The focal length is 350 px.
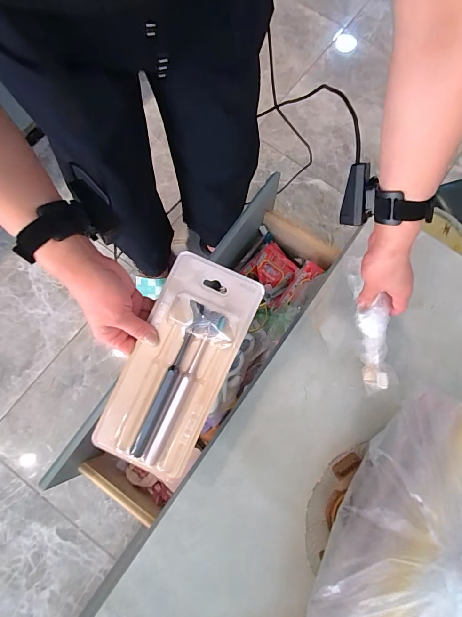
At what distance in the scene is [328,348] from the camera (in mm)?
508

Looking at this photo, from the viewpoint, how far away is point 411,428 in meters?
0.39

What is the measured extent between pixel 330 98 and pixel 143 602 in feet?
4.59

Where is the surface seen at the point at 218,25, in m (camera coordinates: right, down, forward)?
(-0.014, -0.317, 0.392)

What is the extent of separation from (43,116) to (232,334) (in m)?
0.36

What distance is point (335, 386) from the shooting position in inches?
19.24

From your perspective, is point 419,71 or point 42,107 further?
point 42,107

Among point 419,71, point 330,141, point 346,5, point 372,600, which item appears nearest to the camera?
point 419,71

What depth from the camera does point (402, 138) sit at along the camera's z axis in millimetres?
327

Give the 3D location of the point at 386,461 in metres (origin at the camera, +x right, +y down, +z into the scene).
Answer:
(0.172, 0.170, 0.387)

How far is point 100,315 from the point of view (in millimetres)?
350

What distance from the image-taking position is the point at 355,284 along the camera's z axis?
1.651 feet

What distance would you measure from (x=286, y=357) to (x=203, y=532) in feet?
0.83

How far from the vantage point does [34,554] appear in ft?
2.71

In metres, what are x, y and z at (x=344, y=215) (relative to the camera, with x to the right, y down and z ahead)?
(0.136, -0.113, 0.420)

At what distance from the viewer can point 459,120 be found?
11.62 inches

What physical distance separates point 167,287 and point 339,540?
0.33 metres

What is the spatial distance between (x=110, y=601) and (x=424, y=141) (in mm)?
603

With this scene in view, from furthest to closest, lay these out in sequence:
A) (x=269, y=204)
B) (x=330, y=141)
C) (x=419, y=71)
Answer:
1. (x=330, y=141)
2. (x=269, y=204)
3. (x=419, y=71)

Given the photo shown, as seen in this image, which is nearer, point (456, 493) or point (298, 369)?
point (456, 493)

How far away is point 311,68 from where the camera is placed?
1229 millimetres

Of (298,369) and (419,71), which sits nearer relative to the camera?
(419,71)

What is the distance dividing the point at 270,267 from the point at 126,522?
2.330 feet
